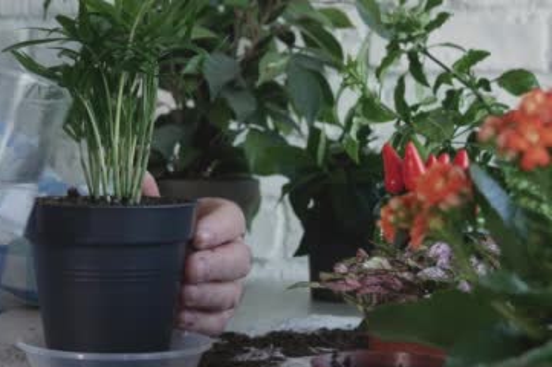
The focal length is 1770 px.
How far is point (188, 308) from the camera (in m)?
1.404
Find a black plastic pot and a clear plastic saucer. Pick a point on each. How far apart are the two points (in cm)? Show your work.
Black plastic pot: at (109, 272), depth ≈ 126.9 cm
Clear plastic saucer: at (116, 363), depth ≈ 127.6 cm
Gap in the image plane ≈ 6.5 cm
Depth gap = 127.6 - 126.9 = 0.7 cm
Total distance = sqrt(gap in the image plane^2 + depth gap^2) = sqrt(6.5^2 + 0.7^2) = 6.5 cm
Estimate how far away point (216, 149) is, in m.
1.775
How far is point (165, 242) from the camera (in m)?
1.281
